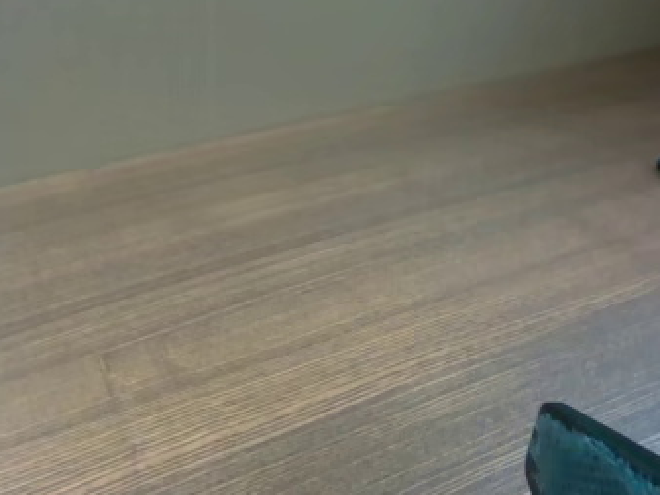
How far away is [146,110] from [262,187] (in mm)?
148

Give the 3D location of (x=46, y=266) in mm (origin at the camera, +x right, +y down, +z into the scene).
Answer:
(-210, 14, 448)

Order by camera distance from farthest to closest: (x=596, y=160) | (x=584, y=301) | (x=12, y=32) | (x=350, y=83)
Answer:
(x=350, y=83) > (x=596, y=160) > (x=12, y=32) > (x=584, y=301)

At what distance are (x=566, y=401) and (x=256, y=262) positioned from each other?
0.705 feet

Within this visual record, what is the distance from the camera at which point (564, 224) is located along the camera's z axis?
1.714 feet

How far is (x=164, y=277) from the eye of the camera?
17.39 inches

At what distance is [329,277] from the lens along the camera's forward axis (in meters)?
0.450

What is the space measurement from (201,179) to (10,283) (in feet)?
0.669

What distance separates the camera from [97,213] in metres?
0.516

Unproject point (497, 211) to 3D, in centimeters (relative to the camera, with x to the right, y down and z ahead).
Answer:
(13.2, -3.0, 53.8)

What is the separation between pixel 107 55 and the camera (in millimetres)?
553

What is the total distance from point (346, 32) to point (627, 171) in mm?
299

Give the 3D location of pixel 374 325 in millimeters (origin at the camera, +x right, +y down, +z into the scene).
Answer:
(26, 47, 408)

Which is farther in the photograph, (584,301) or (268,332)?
(584,301)

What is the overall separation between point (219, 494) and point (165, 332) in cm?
12.4

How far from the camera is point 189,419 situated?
0.334 meters

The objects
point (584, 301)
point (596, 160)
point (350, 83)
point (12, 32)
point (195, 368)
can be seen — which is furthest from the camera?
point (350, 83)

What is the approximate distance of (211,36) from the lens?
59.7 cm

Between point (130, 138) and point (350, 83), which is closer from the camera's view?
point (130, 138)

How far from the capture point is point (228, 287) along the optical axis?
43.6 centimetres

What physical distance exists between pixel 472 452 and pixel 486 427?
2.0cm

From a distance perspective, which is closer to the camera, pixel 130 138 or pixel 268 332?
pixel 268 332

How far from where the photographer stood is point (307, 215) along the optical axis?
52.3 cm
